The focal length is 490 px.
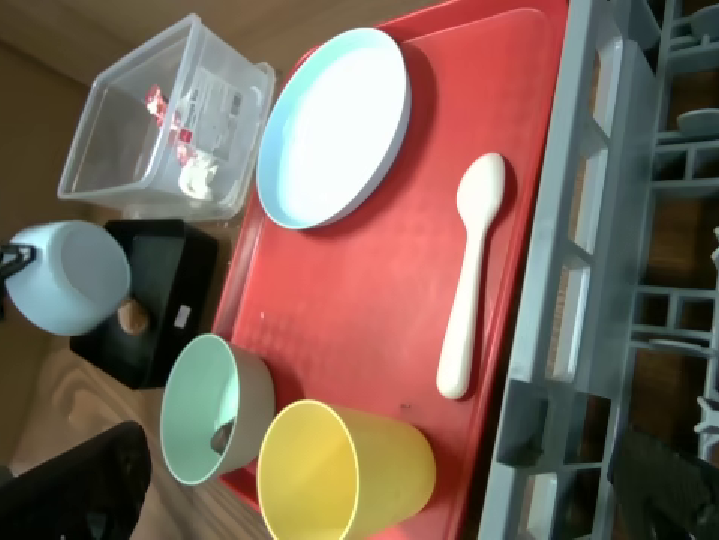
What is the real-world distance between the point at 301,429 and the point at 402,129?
223 millimetres

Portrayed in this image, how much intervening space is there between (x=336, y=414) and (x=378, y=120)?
250 mm

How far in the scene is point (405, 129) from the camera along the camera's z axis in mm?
365

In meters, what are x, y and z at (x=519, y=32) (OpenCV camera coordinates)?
(0.110, -0.163, 0.327)

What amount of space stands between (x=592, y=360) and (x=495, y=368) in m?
0.074

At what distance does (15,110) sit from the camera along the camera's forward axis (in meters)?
0.840

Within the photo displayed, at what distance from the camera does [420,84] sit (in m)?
0.381

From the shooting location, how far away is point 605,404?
0.729 ft

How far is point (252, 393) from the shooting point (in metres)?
0.379

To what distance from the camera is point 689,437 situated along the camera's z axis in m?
0.207

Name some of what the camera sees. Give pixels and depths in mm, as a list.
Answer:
- spoon [472,270]: 297 mm
- rack wall [550,302]: 172 mm

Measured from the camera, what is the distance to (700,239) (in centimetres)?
22.0

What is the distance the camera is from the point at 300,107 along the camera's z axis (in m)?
0.481

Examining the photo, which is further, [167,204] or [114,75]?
[114,75]

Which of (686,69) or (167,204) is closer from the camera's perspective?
(686,69)

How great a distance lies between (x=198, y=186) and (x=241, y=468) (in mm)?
270

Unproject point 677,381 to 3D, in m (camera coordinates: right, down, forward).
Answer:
(0.146, 0.051, 0.215)

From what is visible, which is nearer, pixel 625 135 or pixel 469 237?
pixel 625 135
